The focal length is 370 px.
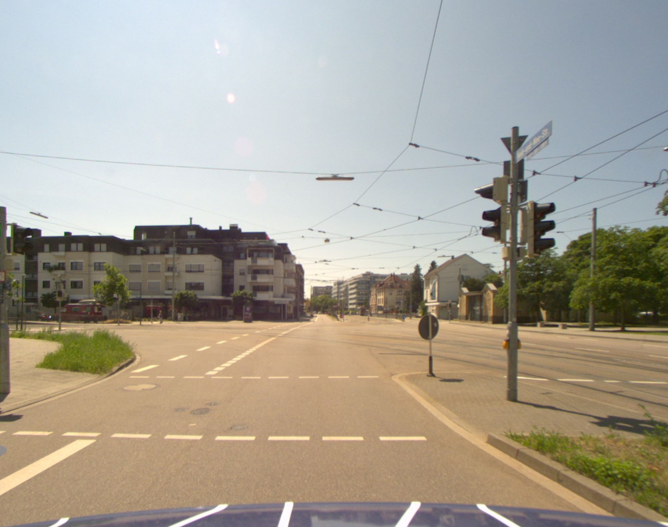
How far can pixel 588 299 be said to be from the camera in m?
34.3

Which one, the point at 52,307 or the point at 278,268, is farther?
the point at 278,268

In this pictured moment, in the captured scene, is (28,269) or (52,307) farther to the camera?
(28,269)

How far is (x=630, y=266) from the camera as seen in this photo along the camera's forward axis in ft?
108

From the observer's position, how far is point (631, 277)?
3369 cm

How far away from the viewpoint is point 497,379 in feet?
32.8

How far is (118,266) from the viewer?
5338 centimetres

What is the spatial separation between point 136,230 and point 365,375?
197 ft

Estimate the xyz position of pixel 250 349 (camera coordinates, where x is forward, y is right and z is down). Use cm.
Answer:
(1560, -373, 373)

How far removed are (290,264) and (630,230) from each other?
152 ft

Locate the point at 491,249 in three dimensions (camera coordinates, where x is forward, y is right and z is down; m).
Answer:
(6.58, 2.50, -0.18)

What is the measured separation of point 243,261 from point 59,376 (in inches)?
2166

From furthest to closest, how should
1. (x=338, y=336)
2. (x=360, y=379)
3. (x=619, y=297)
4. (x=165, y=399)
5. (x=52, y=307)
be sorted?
(x=52, y=307)
(x=619, y=297)
(x=338, y=336)
(x=360, y=379)
(x=165, y=399)

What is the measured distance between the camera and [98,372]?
8.68 metres

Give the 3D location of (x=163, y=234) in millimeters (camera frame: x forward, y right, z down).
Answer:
(59455, -28336, -4714)

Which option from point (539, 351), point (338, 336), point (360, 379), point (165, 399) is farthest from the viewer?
point (338, 336)

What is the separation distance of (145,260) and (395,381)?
5566cm

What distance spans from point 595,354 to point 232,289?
175 feet

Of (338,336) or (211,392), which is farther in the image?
(338,336)

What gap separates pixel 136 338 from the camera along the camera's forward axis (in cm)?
2093

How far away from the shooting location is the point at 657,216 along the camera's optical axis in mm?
28279

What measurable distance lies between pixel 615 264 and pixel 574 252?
113 feet

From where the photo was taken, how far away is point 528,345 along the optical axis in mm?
21442
